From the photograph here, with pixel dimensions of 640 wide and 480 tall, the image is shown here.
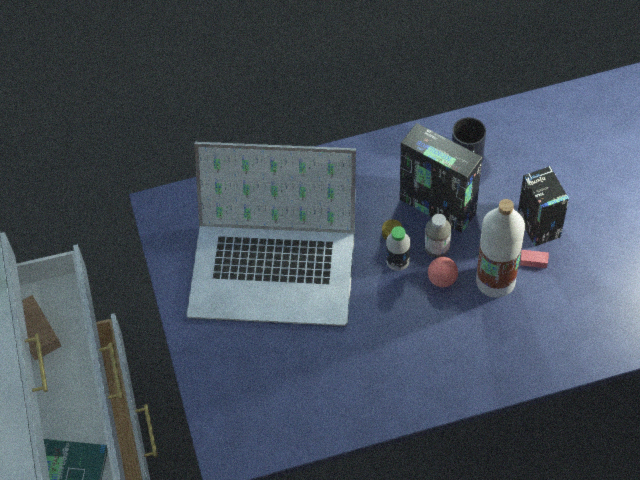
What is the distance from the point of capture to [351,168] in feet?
10.097

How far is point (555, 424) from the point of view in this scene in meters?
3.777

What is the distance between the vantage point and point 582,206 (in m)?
3.201

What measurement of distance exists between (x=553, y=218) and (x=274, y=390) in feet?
2.367

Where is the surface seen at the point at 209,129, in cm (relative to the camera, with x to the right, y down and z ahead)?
(-34.5, -34.5, 433.6)

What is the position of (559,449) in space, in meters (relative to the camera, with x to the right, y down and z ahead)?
(0.644, 0.563, 3.739)

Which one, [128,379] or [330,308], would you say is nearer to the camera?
[330,308]

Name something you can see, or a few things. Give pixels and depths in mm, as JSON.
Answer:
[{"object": "ball", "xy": [442, 272], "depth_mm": 3052}, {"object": "box", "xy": [542, 205], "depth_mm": 3014}]

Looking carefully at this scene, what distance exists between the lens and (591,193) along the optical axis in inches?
126.71

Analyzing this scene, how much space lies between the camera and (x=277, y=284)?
10.206ft

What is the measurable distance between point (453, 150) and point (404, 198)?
237 mm

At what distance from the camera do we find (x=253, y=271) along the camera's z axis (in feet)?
10.267

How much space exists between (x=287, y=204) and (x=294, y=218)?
0.040 m

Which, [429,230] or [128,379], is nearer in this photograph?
[429,230]

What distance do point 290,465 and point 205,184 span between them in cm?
67.0

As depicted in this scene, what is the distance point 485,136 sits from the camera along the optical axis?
319.5 cm

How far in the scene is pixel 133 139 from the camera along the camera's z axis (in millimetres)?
4327
